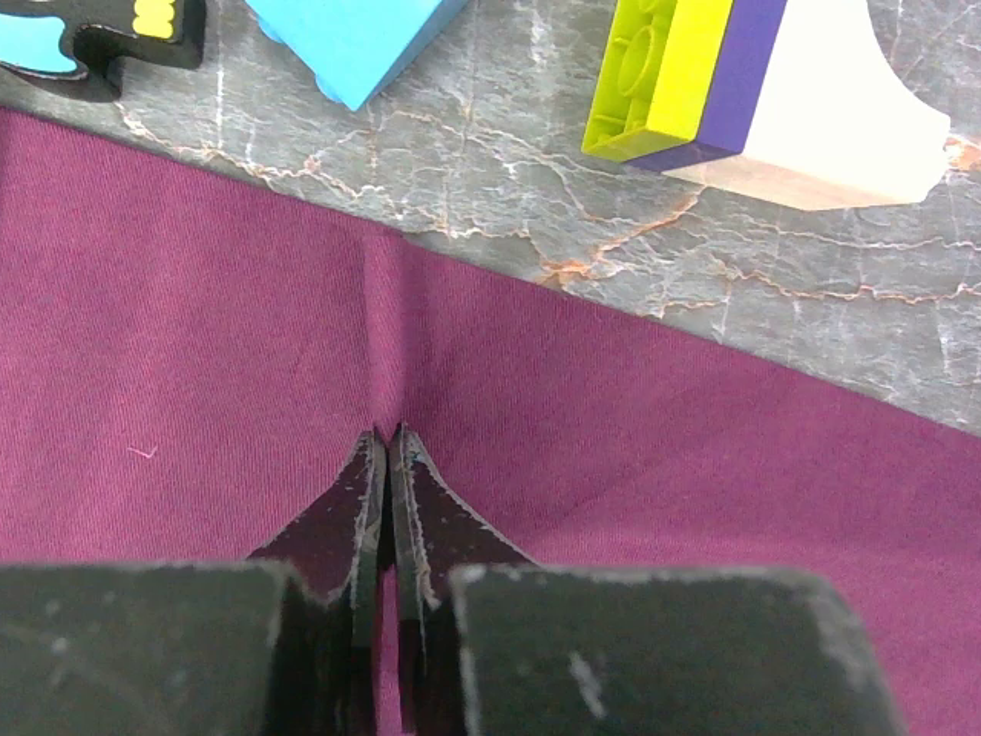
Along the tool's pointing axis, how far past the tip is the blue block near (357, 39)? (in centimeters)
About 4.0 centimeters along the axis.
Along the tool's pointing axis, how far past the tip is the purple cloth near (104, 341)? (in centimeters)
About 1.5 centimeters along the axis.
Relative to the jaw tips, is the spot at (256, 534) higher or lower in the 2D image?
In the 2D image, the spot at (256, 534) appears lower than the jaw tips.
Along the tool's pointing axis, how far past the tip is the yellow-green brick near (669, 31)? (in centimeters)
About 3.7 centimeters along the axis.
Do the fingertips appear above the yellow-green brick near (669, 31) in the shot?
No.
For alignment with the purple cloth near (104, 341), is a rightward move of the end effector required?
no
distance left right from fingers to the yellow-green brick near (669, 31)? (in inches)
Just about 1.9 inches right.
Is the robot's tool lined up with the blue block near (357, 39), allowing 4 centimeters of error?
no
